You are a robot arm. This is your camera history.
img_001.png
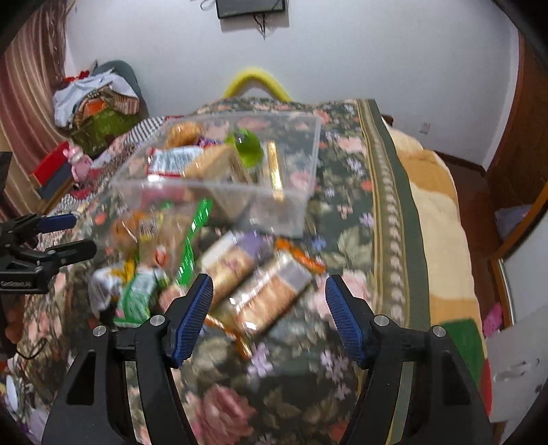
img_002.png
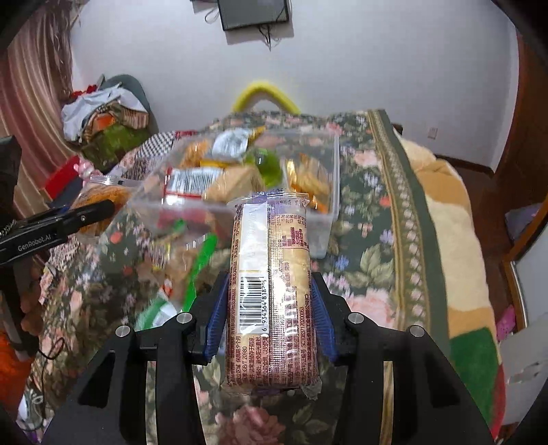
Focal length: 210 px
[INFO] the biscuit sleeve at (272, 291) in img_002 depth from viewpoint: 9.8 centimetres
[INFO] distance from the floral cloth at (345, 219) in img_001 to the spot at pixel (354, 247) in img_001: 3.9 centimetres
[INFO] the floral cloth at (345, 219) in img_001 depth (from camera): 22.8 centimetres
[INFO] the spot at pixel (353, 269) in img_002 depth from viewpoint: 20.1 centimetres
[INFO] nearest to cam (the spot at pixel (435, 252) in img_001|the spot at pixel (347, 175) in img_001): The spot at pixel (435, 252) in img_001
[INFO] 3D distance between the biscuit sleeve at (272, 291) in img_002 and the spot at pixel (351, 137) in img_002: 43.3 centimetres
